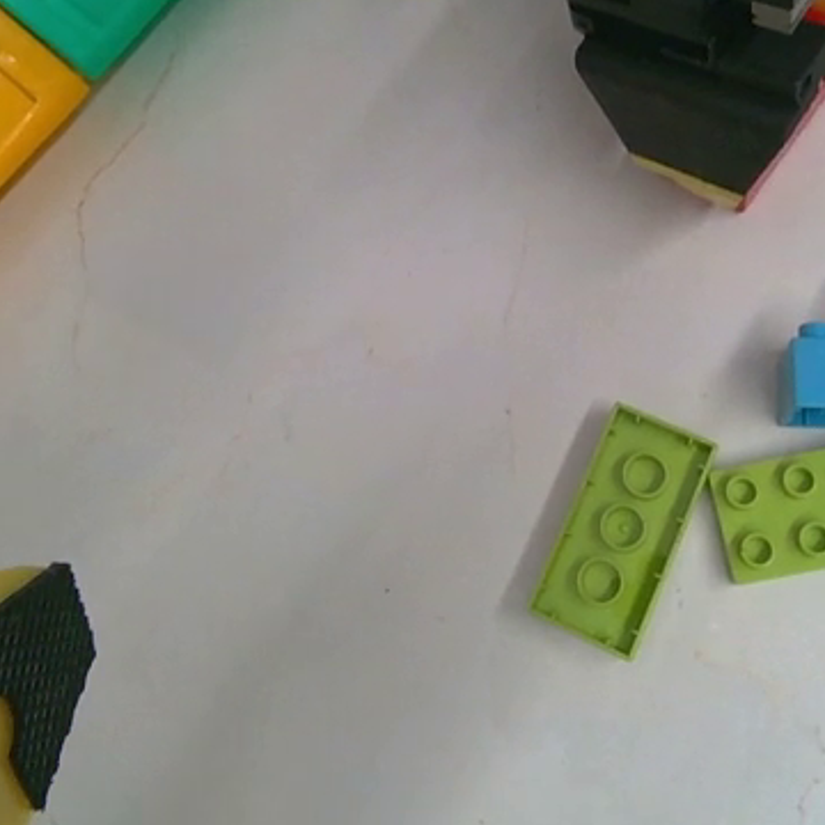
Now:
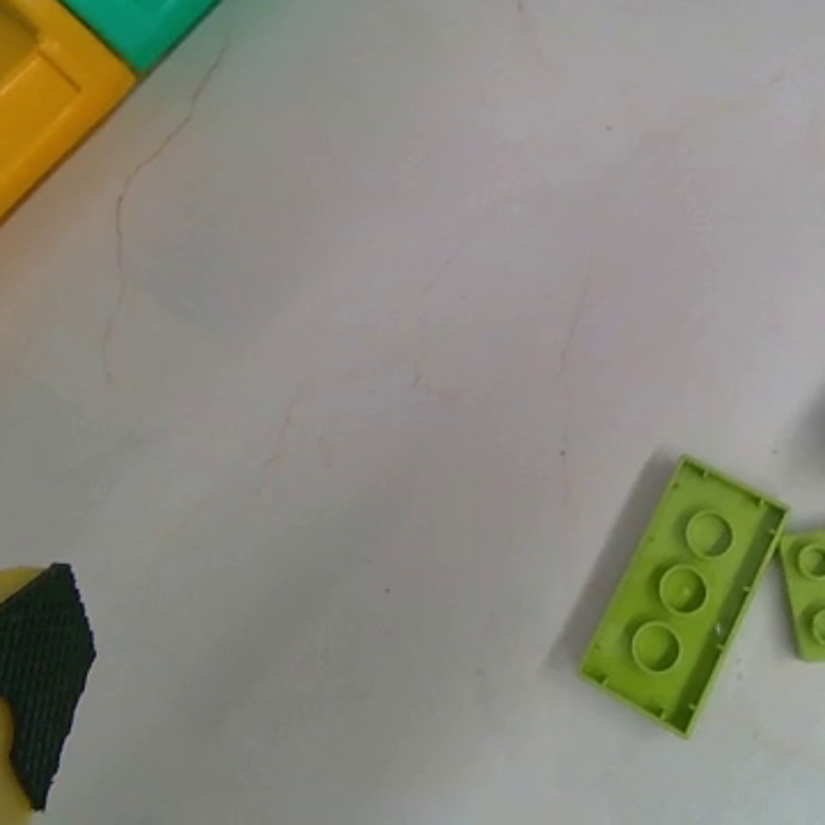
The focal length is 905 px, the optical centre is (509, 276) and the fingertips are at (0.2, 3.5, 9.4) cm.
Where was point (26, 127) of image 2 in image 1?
out of view
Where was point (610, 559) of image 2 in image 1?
[554, 506]
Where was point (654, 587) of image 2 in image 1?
[595, 527]
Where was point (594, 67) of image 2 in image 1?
[521, 52]
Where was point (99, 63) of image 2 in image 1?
[53, 74]
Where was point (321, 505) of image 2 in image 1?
[287, 478]
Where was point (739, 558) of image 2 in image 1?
[672, 493]
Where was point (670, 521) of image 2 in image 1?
[608, 465]
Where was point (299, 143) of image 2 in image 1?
[248, 140]
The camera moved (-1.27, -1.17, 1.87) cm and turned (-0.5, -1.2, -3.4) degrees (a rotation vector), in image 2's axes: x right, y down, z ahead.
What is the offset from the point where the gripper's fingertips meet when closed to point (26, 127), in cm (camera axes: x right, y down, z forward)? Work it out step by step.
In image 1: out of view, so can't triangulate
Estimated depth ≈ 28.6 cm
Right of the camera ≈ -15.5 cm
Down from the camera ≈ -4.8 cm
Offset = (right, down, depth) − fingertips = (-15.5, -4.8, 28.6) − (0.2, 3.5, 9.4) = (-15.7, -8.3, 19.2) cm
If I closed now, would that point be between the fingertips? no
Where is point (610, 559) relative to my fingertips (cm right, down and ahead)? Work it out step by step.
In image 1: (554, 506)
Lens distortion: small
Without the rotation = (554, 506) rotated by (0.5, 1.2, 3.4) degrees = (559, 501)
Shift in y = 501 − 559 = -58 px
Pixels from centre = 501 − 276 = 225 px
Depth = (focal length × move down − pixels from centre × move ahead) / shift = (905 × (-1.17) − 225 × 1.87) / (-58) = (-1058.85 − 420.75) / (-58) = -1479.6 / (-58) = 25.5 cm
Right of the camera = (x − centre x) × depth / focal length = (610 − 509) × 25.5 / 905 = 2.8 cm
Down from the camera = (y − centre y) × depth / focal length = (559 − 276) × 25.5 / 905 = 8.0 cm
Offset = (right, down, depth) − fingertips = (2.8, 8.0, 25.5) − (0.2, 3.5, 9.4) = (2.6, 4.5, 16.1) cm
If I closed now, would that point be between the fingertips? no
